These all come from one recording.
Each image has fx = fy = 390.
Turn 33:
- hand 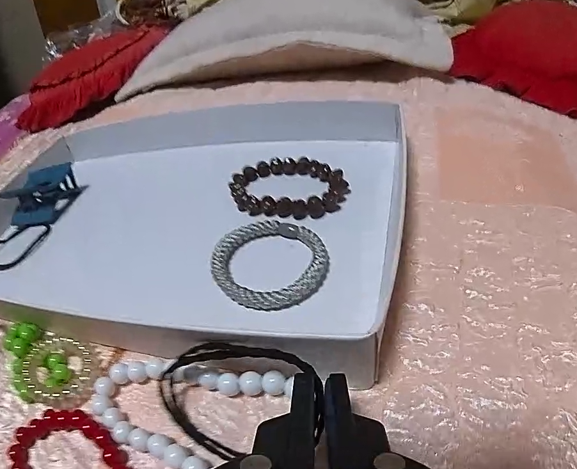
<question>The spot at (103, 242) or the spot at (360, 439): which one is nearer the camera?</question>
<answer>The spot at (360, 439).</answer>
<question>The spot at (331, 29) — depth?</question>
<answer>38.4 centimetres.</answer>
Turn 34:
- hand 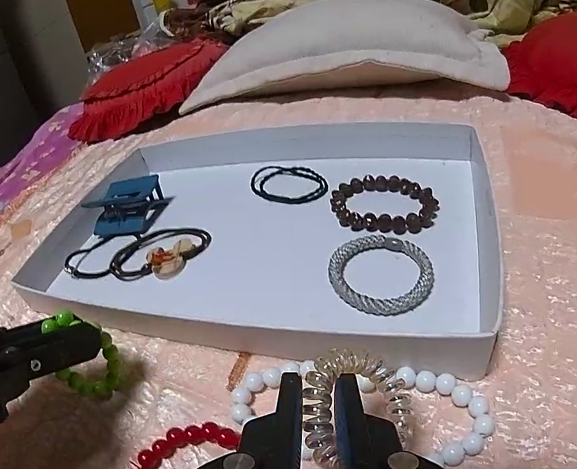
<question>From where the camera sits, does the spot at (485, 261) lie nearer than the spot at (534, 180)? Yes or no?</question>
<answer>Yes.</answer>
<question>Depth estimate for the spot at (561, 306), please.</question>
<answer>17.0 centimetres.</answer>
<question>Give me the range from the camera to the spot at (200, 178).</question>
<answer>37.3 centimetres.</answer>
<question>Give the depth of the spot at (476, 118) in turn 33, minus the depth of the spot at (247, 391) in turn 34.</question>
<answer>12.2 centimetres.</answer>
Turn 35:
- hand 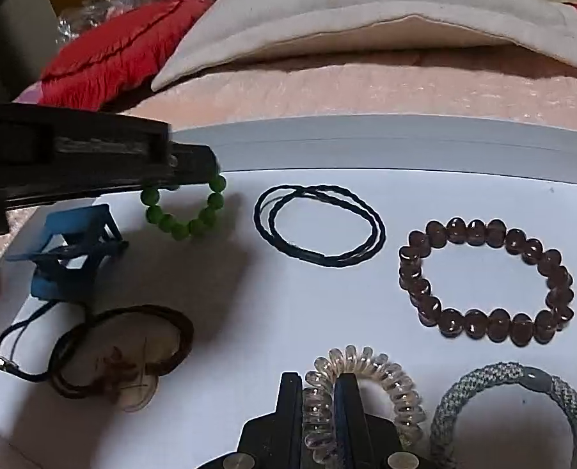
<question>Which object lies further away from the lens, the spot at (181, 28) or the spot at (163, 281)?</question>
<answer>The spot at (181, 28).</answer>
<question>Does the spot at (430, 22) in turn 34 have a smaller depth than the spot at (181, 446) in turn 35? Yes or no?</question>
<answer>No.</answer>
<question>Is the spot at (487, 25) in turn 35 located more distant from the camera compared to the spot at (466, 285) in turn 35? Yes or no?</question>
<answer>Yes.</answer>
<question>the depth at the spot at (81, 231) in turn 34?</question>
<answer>33.4 centimetres.</answer>
